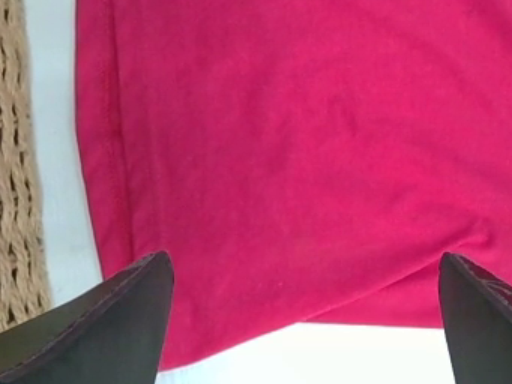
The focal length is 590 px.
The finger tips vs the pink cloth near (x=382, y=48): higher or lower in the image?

lower

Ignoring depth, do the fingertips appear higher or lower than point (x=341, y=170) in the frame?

lower

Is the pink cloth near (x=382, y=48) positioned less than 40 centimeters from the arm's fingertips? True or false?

true

